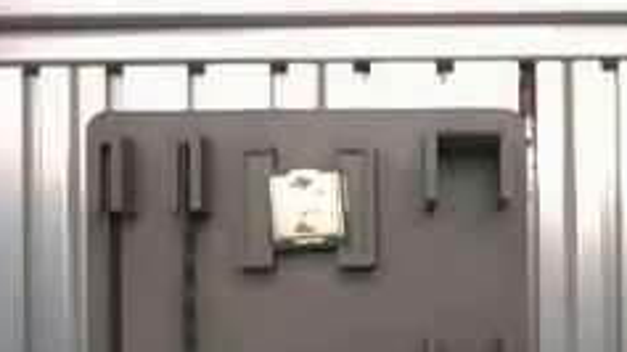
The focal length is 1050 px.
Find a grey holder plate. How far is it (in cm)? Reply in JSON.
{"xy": [310, 324], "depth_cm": 49.3}
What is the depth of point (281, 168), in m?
0.488
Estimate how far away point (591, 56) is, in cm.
50.6
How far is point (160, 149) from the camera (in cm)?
49.0
